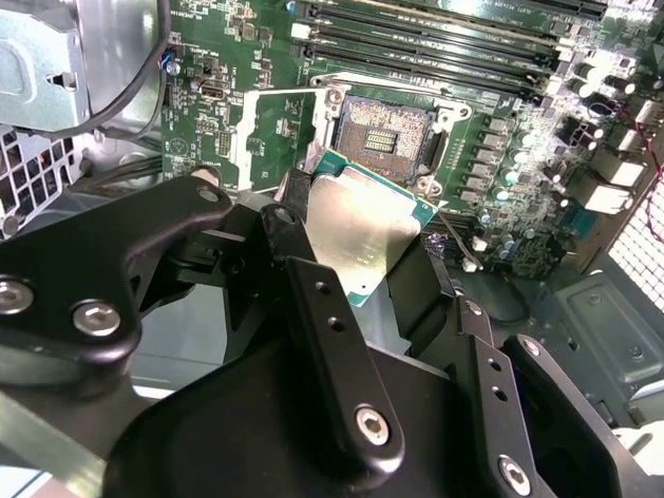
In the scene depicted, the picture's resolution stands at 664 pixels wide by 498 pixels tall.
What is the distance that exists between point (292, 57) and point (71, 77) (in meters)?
0.120

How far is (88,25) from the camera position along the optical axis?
0.248 meters

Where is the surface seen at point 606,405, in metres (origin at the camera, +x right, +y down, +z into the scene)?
(0.149, 0.085, 0.226)

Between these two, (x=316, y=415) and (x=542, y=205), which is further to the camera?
(x=542, y=205)

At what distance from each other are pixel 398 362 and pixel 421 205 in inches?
2.68

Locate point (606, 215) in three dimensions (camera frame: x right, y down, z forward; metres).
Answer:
(0.187, -0.023, 0.283)

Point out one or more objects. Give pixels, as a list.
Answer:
- cpu cover [247,137]

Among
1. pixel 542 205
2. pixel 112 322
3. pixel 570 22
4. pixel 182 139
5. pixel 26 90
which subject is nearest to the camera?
pixel 112 322

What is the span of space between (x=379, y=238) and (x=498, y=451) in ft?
0.271

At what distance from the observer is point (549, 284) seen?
1.077ft

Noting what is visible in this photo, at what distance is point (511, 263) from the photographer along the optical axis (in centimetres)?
33.2

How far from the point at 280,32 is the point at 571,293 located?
0.250m

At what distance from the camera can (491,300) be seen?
30.9 cm

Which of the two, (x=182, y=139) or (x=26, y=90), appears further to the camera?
(x=182, y=139)

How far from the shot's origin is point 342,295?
89 millimetres

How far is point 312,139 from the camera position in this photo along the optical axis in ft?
0.901

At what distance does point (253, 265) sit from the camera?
4.12 inches

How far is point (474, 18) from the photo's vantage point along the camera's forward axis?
232 mm
